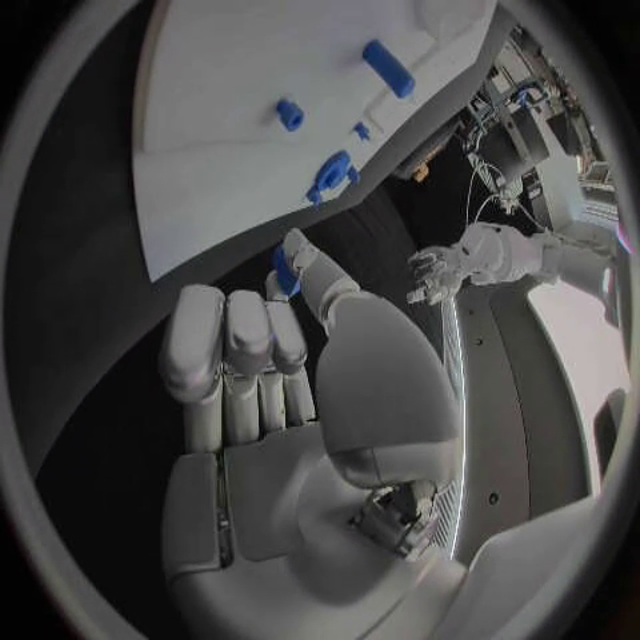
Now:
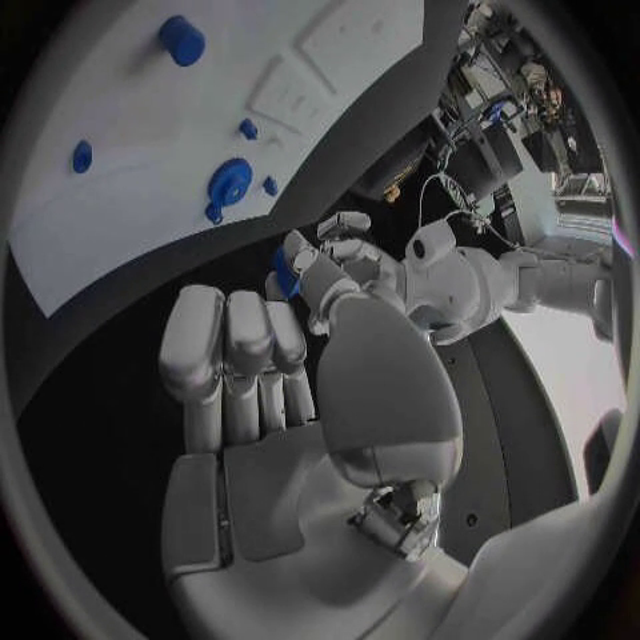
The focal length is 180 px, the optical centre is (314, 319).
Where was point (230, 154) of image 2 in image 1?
[339, 147]
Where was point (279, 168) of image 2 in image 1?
[361, 158]
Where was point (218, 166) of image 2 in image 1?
[329, 156]
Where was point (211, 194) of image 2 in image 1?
[317, 179]
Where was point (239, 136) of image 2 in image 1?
[351, 134]
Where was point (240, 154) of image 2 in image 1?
[346, 147]
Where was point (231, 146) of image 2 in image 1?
[343, 141]
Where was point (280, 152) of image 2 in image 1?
[366, 147]
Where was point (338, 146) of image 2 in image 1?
[398, 139]
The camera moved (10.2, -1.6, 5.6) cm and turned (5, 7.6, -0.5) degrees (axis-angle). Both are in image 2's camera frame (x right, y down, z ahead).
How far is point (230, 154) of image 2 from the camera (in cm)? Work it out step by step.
Match in image 1: (339, 147)
Lens distortion: too large to triangulate
Depth by eye ≈ 15.3 cm
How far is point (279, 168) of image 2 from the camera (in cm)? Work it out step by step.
Match in image 1: (361, 158)
Lens distortion: too large to triangulate
Depth by eye ≈ 24.3 cm
